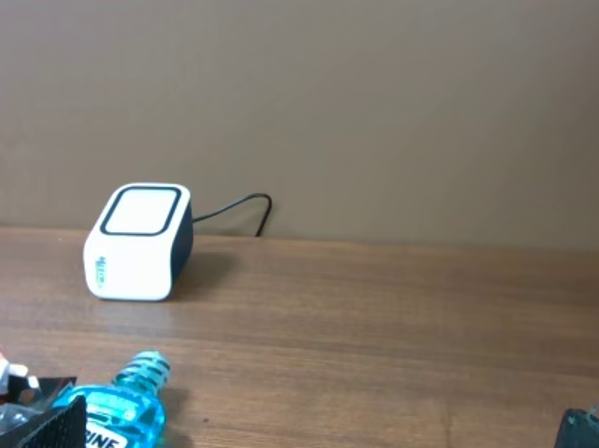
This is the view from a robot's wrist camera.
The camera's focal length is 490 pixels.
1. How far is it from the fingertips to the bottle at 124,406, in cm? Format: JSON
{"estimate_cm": 25.1}
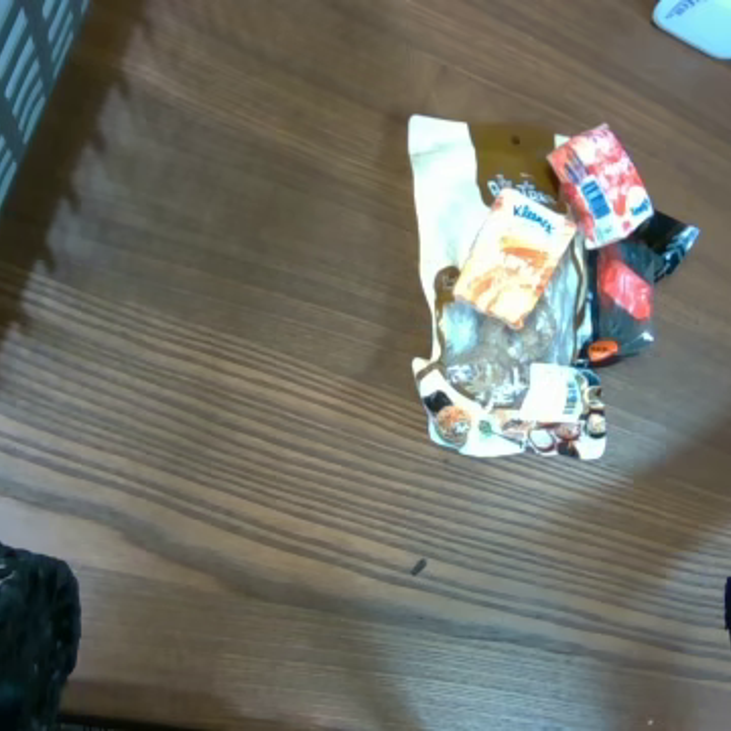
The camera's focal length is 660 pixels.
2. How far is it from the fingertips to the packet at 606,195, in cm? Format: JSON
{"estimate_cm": 38.9}
